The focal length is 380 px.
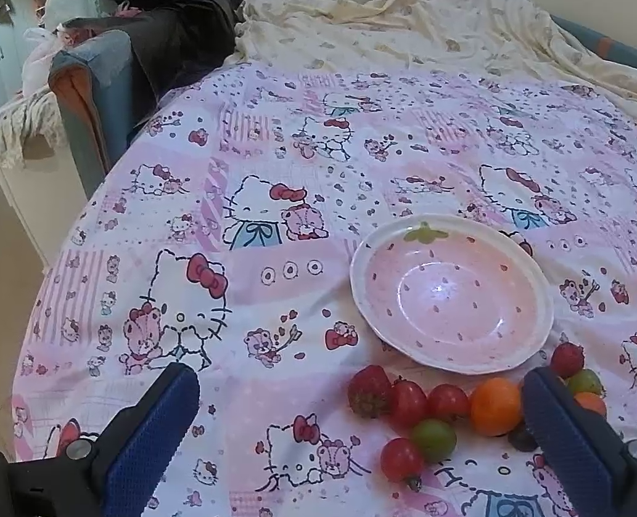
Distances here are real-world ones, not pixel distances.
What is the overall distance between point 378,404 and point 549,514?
0.15 metres

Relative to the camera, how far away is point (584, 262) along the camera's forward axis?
353 millimetres

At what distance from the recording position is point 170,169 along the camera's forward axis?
1.423 ft

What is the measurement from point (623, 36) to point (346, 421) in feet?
4.85

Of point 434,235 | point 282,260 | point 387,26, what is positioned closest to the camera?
point 282,260

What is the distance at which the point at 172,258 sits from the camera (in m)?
0.34

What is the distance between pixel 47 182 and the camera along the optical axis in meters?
0.69

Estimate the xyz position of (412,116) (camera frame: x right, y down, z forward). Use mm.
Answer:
(157, -243, 601)

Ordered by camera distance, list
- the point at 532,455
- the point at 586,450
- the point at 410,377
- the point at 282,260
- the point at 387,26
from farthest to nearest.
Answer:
the point at 387,26
the point at 282,260
the point at 410,377
the point at 532,455
the point at 586,450

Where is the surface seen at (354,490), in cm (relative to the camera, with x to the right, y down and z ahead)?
(2.0, 15.2, 21.4)

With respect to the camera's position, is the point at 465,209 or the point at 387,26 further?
the point at 387,26

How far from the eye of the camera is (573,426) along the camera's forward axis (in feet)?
0.22

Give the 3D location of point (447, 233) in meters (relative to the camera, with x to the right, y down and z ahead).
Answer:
(0.141, -0.027, 0.397)

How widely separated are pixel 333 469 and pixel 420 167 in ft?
1.33

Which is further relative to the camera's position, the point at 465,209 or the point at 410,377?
the point at 465,209

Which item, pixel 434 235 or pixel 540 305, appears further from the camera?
pixel 434 235

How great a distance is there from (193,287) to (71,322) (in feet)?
0.41

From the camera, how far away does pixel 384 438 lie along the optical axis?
0.25m

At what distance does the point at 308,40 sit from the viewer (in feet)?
3.51

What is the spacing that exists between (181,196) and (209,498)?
309 mm

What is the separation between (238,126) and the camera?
0.53 m

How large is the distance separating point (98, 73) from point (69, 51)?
5.7 cm

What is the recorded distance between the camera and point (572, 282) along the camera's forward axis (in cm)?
34.1
